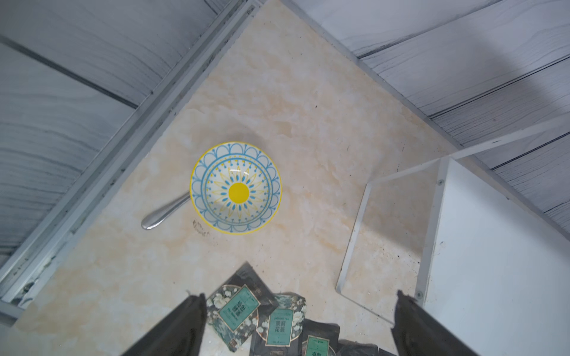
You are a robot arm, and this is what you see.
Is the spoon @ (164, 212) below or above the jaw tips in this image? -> above
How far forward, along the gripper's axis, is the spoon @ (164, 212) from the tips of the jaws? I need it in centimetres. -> 17.7 centimeters
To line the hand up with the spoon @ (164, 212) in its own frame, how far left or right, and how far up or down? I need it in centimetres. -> 18.2 centimeters left, then 6.9 centimeters down
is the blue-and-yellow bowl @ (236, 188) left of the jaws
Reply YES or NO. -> YES
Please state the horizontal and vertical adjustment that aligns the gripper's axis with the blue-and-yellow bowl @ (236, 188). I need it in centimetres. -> 8.7 centimeters left, then 5.1 centimeters down
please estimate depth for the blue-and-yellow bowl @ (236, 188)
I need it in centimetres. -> 30.9 centimeters
